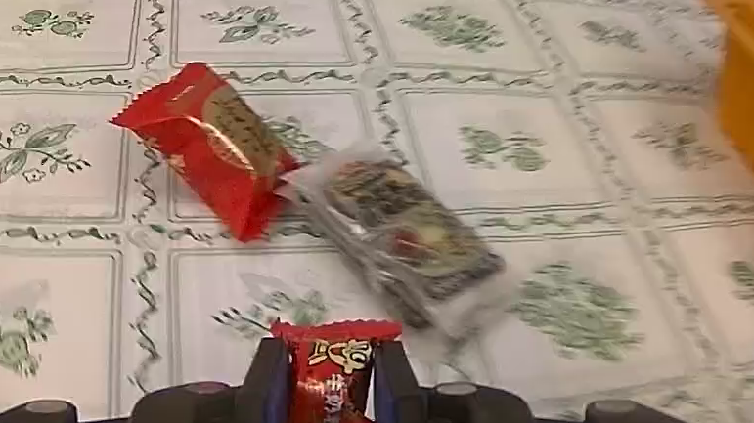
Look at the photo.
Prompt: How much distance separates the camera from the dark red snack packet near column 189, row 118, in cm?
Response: It's roughly 24.2 cm from the lens.

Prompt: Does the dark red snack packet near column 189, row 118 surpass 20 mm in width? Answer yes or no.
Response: yes

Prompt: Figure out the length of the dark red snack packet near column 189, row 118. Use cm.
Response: Around 6.2 cm long.

